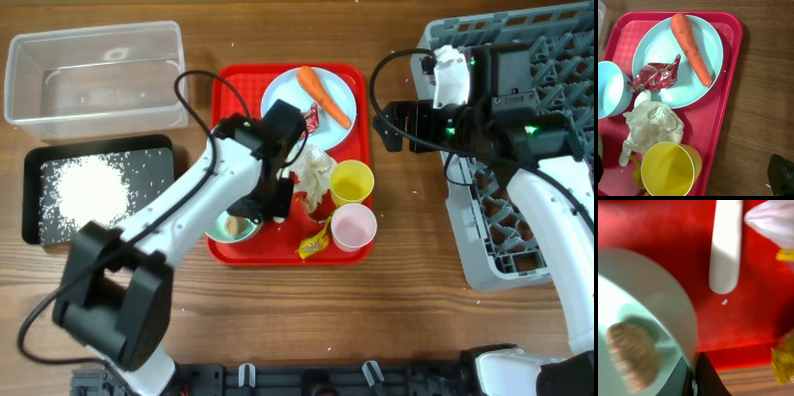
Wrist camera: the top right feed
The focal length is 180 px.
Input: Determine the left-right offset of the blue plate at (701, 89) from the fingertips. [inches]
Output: 1.2 right
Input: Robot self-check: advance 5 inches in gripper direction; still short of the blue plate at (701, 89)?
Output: Yes.
